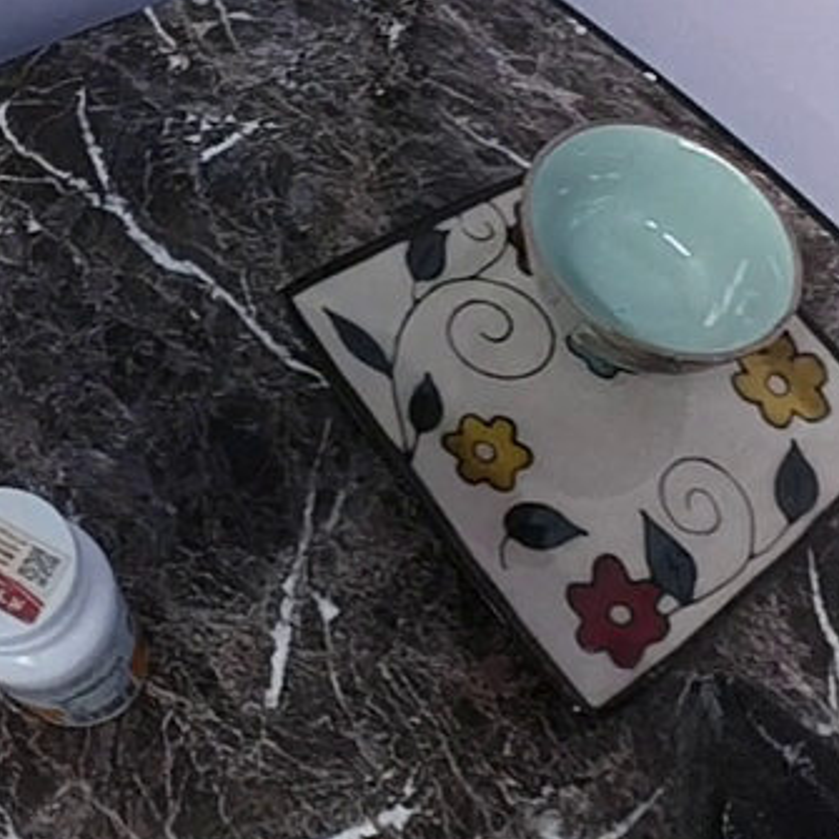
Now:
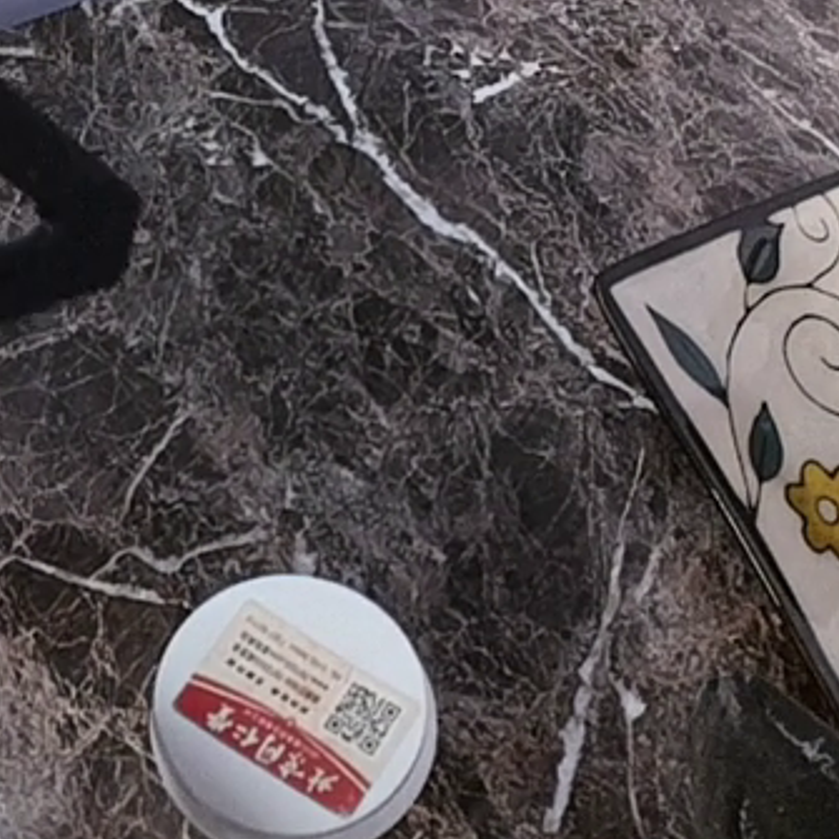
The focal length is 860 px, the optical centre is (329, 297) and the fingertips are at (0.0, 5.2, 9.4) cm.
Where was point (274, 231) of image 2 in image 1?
[44, 281]
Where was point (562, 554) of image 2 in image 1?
[265, 501]
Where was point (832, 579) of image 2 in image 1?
[486, 504]
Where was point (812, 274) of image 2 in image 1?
[476, 267]
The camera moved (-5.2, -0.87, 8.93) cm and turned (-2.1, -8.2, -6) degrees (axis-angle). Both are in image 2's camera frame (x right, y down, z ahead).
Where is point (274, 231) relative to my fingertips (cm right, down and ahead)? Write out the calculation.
Match in image 1: (44, 281)
Lens distortion: too large to triangulate
Depth ~ 29.3 cm
Right of the camera = (x - centre x) * depth / focal length = (274 - 329) * 29.3 / 860 = -1.9 cm
Down from the camera = (y - centre y) * depth / focal length = (231 - 297) * 29.3 / 860 = -2.2 cm
Offset = (right, down, depth) - fingertips = (-1.9, -2.2, 29.3) - (0.0, 5.2, 9.4) = (-1.9, -7.4, 19.9) cm
Between the fingers? no
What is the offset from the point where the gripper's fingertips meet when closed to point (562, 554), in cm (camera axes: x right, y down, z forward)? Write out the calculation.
Match in image 1: (265, 501)
Lens distortion: too large to triangulate
Depth ~ 23.1 cm
Right of the camera ~ 6.6 cm
Down from the camera ~ 7.3 cm
Offset = (right, down, depth) - fingertips = (6.6, 7.3, 23.1) - (0.0, 5.2, 9.4) = (6.6, 2.1, 13.7) cm
Between the fingers? no
